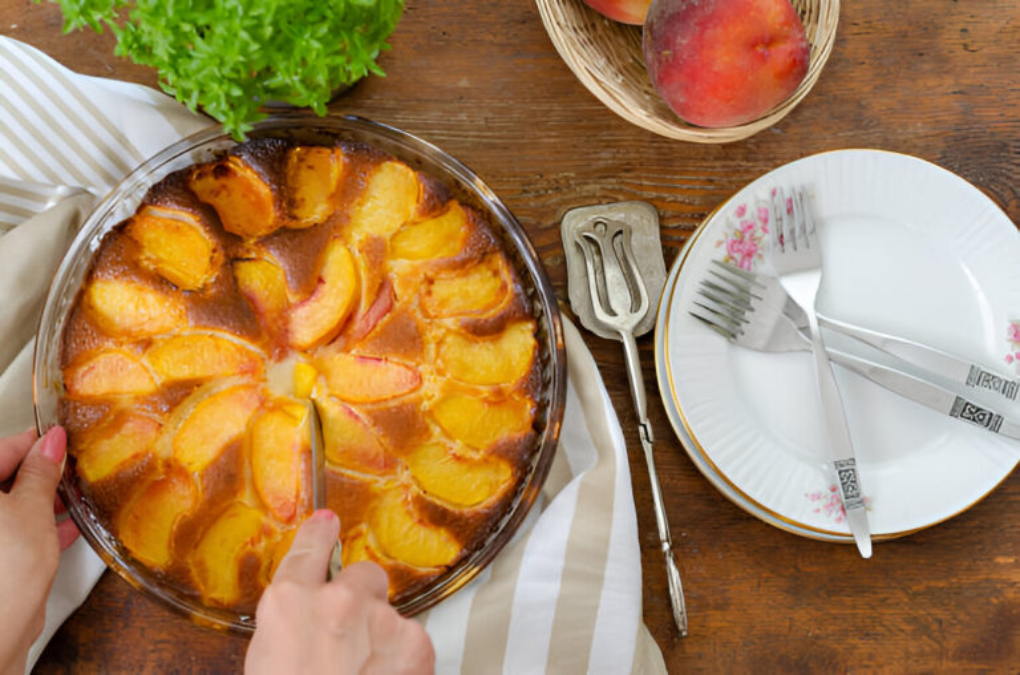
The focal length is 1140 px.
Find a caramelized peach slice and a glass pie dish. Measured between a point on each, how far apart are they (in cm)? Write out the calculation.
Caramelized peach slice: pixel (279, 457), depth ≈ 59.1 cm
Glass pie dish: pixel (304, 134), depth ≈ 62.0 cm
Offset in the image plane ≈ 17.2 cm
Depth offset = 62.0 - 59.1 = 2.9 cm
Distance = √(offset in the image plane² + depth offset²) = √(17.2² + 2.9²) = 17.4 cm
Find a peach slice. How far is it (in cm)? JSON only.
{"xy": [201, 358], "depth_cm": 59.7}
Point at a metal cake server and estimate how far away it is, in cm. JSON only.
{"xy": [622, 322], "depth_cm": 64.8}
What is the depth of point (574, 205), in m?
0.676
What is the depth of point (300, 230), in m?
0.607
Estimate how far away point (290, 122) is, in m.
0.616
